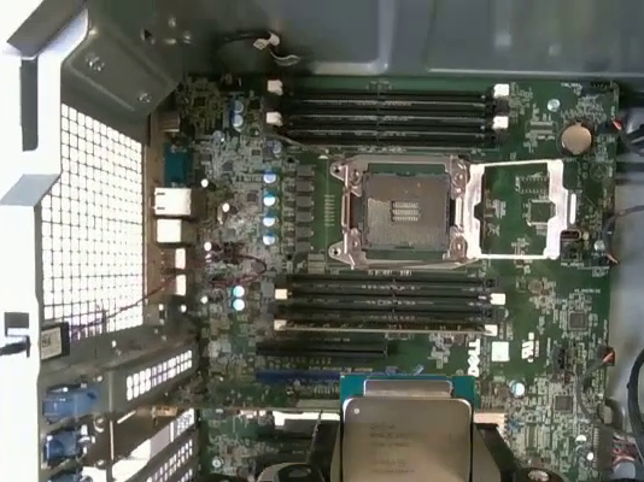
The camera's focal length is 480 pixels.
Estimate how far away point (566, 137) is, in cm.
31.7
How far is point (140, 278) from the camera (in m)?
0.29
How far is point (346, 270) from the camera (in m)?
0.33
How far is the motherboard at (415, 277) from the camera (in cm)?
33.2
